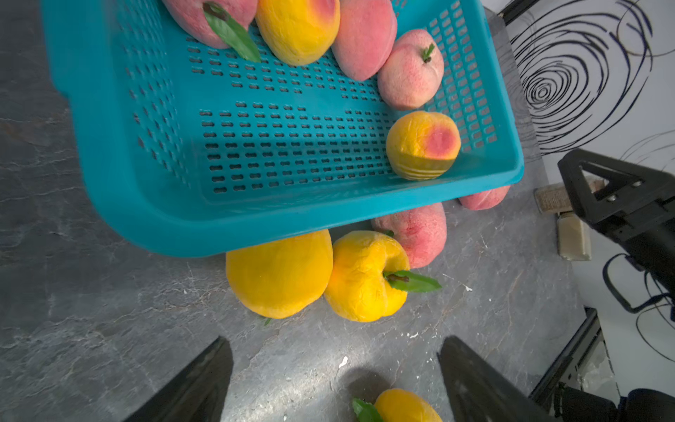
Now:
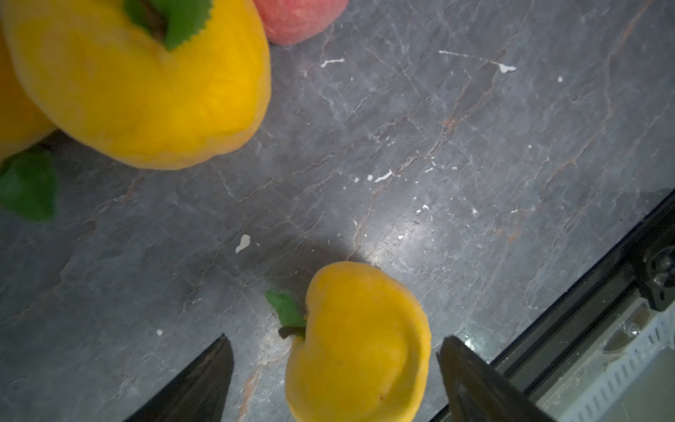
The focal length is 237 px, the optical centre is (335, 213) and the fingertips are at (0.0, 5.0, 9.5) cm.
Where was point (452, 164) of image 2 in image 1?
[444, 335]
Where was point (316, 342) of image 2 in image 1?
out of view
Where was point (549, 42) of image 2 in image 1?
[485, 280]
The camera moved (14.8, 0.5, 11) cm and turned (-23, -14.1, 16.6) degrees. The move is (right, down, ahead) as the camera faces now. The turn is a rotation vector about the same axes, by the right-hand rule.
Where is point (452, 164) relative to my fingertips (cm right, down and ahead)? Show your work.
In image 1: (444, 335)
Lens distortion: small
With the camera's turn undone = (444, 335) rotated by (23, 14.1, -16.6) degrees = (530, 196)
Disparity in x = 530 − 452 = 78 px
Pixels from centre = 530 − 335 = 195 px
Depth = (focal length × move right − pixels from centre × move ahead) / disparity = (237 × 14.8 − 195 × 11) / 78 = (3507.6 − 2145) / 78 = 1362.6 / 78 = 17.5 cm
Right of the camera = (x − centre x) × depth / focal length = (452 − 335) × 17.5 / 237 = 8.6 cm
Down from the camera = (y − centre y) × depth / focal length = (164 − 213) × 17.5 / 237 = -3.6 cm
From the fingertips = (right, down, depth) − fingertips = (8.6, -3.6, 17.5) − (0.0, 5.0, 9.5) = (8.6, -8.6, 8.0) cm
Between the fingers? no
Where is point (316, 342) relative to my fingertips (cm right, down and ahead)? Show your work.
In image 1: out of view, so can't triangulate
Estimated depth ≈ 9.9 cm
Right of the camera ≈ -0.8 cm
Down from the camera ≈ 5.1 cm
From the fingertips = (right, down, depth) − fingertips = (-0.8, 5.1, 9.9) − (0.0, 5.0, 9.5) = (-0.8, 0.1, 0.4) cm
Between the fingers? yes
